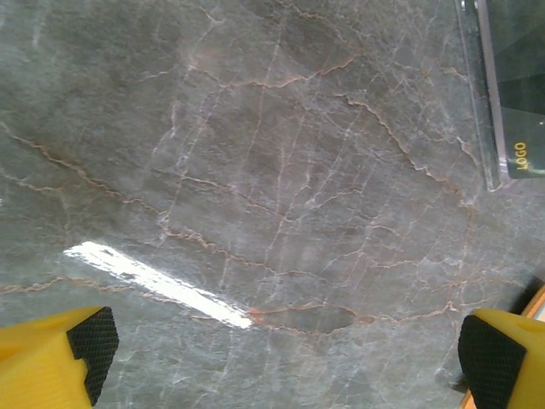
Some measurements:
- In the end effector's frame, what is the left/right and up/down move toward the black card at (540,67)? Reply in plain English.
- The gripper should go 0.101 m right and 0.056 m up.
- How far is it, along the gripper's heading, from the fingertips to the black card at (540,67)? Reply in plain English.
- Roughly 0.082 m ahead of the tips.
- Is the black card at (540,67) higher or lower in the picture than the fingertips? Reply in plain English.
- The black card at (540,67) is higher in the picture.
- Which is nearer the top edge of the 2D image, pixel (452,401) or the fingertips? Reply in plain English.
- The fingertips are closer to the top edge than pixel (452,401).
